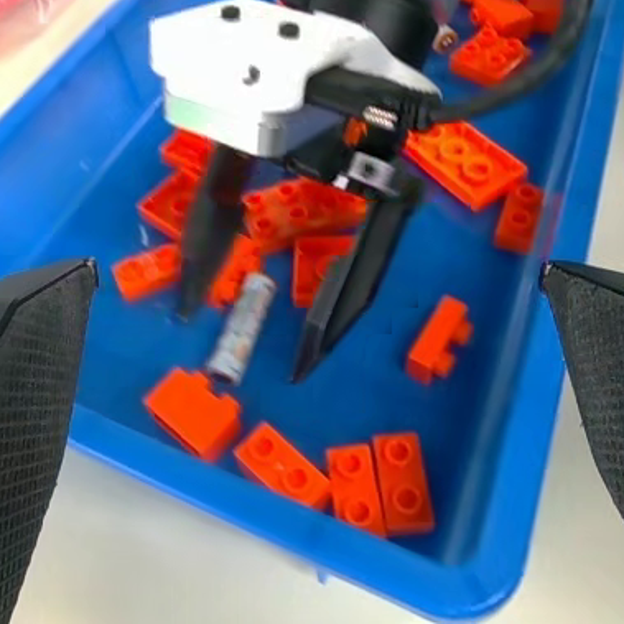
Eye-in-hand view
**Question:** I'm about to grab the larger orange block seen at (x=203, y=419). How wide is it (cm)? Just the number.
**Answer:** 2.0

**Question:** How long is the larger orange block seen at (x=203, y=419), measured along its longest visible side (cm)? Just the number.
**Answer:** 3.2

